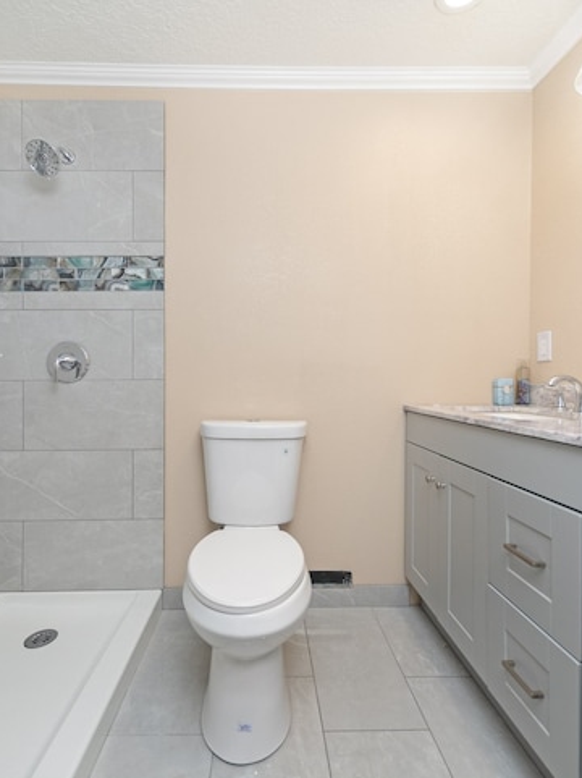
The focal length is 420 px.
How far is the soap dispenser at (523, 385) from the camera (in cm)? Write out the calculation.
Endpoints: (523, 360), (523, 405)
True span: about 19.0 cm
Span in pixels = 405 - 360 = 45 px
Distance = focal length * true span / span in pixels = 420 * 19.0 / 45 = 177.3 cm
